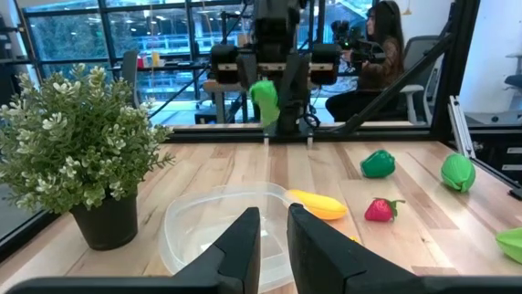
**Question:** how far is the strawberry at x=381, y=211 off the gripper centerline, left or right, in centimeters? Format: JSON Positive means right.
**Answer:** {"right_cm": 18.2}

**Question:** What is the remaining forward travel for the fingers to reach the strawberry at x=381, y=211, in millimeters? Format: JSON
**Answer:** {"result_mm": 270}

